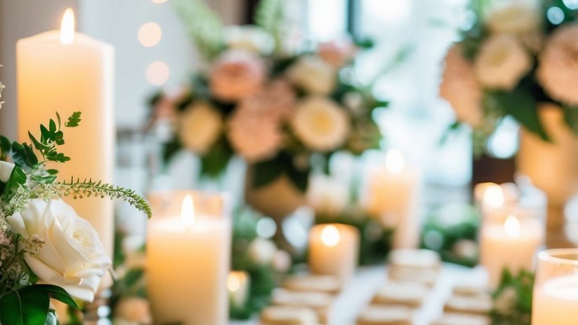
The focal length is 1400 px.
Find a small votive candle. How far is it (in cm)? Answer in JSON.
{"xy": [333, 249], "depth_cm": 160.9}
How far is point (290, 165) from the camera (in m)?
1.651
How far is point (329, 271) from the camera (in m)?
1.616
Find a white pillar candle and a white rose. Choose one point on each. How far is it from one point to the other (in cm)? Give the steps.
White pillar candle: at (67, 92), depth ≈ 114.0 cm
White rose: at (62, 247), depth ≈ 99.3 cm
Gap across the image ≈ 13.1 cm
Depth gap = 114.0 - 99.3 = 14.7 cm
Straight-line distance = √(gap across the image² + depth gap²) = √(13.1² + 14.7²) = 19.7 cm
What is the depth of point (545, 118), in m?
1.559
